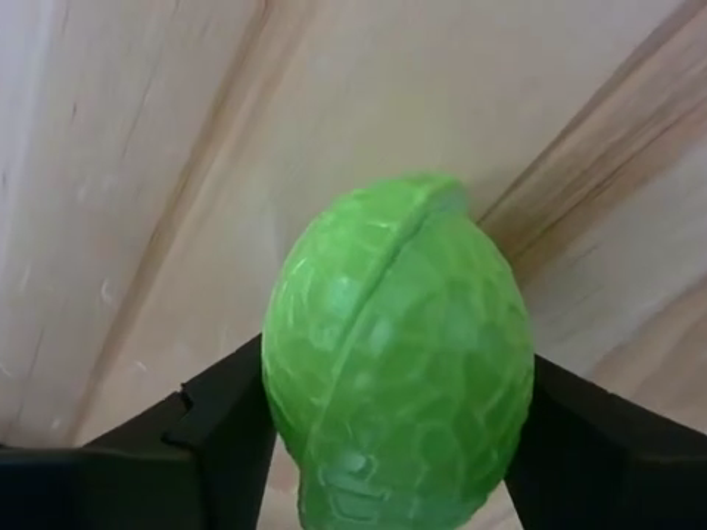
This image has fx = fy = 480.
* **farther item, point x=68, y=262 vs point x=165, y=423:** Point x=68, y=262.
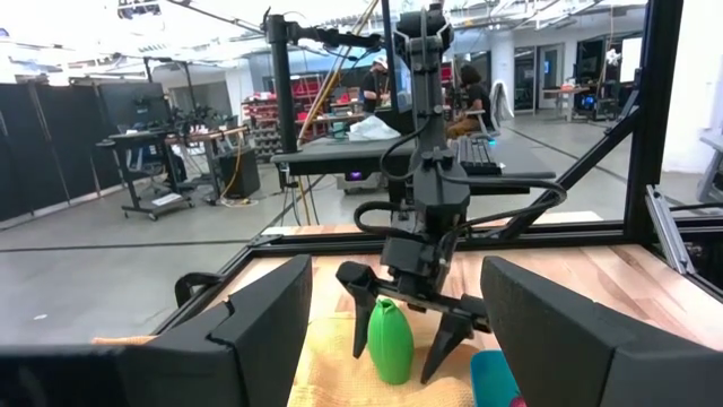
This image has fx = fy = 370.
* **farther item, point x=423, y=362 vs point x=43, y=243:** Point x=43, y=243.
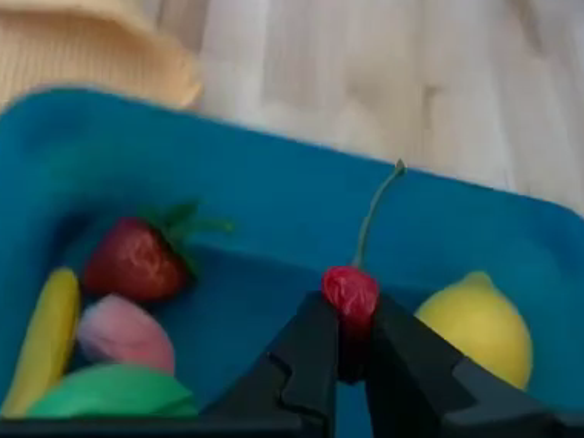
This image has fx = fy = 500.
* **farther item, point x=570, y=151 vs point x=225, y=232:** Point x=570, y=151.
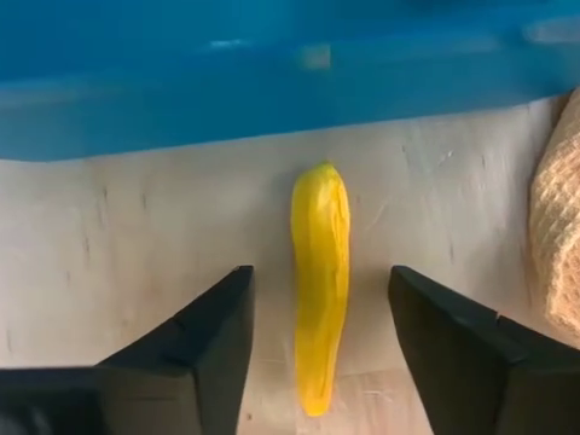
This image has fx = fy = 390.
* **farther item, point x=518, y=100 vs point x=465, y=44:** Point x=518, y=100.
